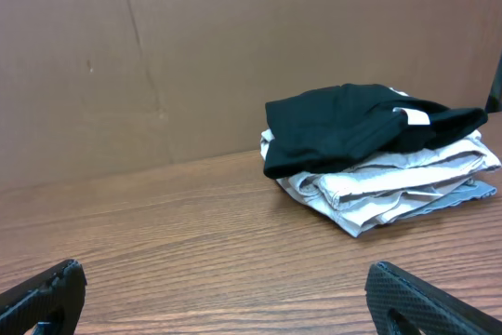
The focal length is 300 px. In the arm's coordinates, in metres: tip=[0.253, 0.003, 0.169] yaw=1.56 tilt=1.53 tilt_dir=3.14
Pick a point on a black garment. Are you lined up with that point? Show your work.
Black garment: at (334, 124)
Where the gripper would land if lowered straight down: below the picture
Offset right in the picture ≈ 0.132 m
Offset up in the picture ≈ 0.320 m
Picture right, in the arm's axes = (cos(yaw), sin(yaw)) = (cos(1.56), sin(1.56)) = (0.011, 1.000)
Picture up, in the arm's axes = (-sin(yaw), cos(yaw)) = (-1.000, 0.011)
Move = offset right * picture right + offset up * picture up = 0.132 * (0.011, 1.000) + 0.320 * (-1.000, 0.011) = (-0.319, 0.136) m
New position = tip + move = (0.253, 0.003) + (-0.319, 0.136) = (-0.066, 0.139) m
Distance to move = sqrt((-0.319)^2 + 0.136^2) = 0.347 m
Lined up (within 0.02 m)? 0.347 >= 0.02, so no
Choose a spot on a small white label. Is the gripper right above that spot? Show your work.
Small white label: at (418, 119)
Where the gripper would land if lowered straight down: below the picture
Offset right in the picture ≈ 0.203 m
Offset up in the picture ≈ 0.251 m
Picture right, in the arm's axes = (cos(yaw), sin(yaw)) = (cos(1.56), sin(1.56)) = (0.011, 1.000)
Picture up, in the arm's axes = (-sin(yaw), cos(yaw)) = (-1.000, 0.011)
Move = offset right * picture right + offset up * picture up = 0.203 * (0.011, 1.000) + 0.251 * (-1.000, 0.011) = (-0.249, 0.206) m
New position = tip + move = (0.253, 0.003) + (-0.249, 0.206) = (0.004, 0.209) m
Distance to move = sqrt((-0.249)^2 + 0.206^2) = 0.323 m
Lined up (within 0.02 m)? 0.323 >= 0.02, so no
